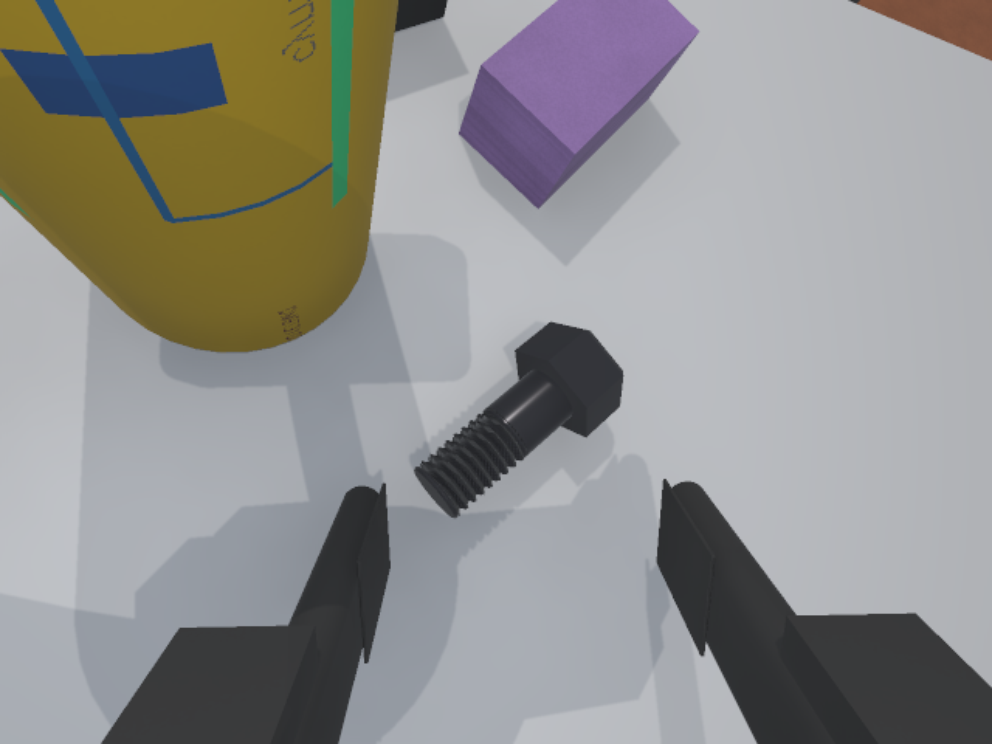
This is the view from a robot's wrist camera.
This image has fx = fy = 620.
- lateral correction for the block at (x=569, y=87) (inches; use signs: + is right): 0.5
- hand lateral shift for the can (inches; use signs: + is right): -1.6
- wrist image vertical delta from the gripper axis to the block at (x=569, y=87) (inches; positive means up): 4.0
- distance from fingertips to the bolt (inches): 1.0
- the spot at pixel (x=837, y=338) left-right relation to gripper: right
- the spot at pixel (x=442, y=130) horizontal side vs hand: left
